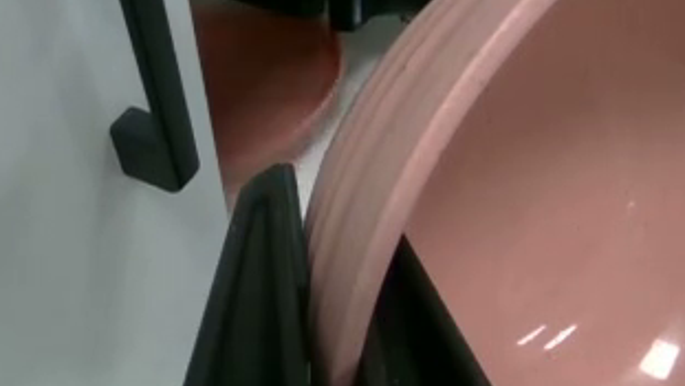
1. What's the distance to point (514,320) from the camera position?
It's about 16.1 centimeters away.
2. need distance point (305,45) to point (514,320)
About 33.5 centimeters.
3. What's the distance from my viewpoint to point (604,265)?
16.6 centimeters from the camera.
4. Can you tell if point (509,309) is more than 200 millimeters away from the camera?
No.
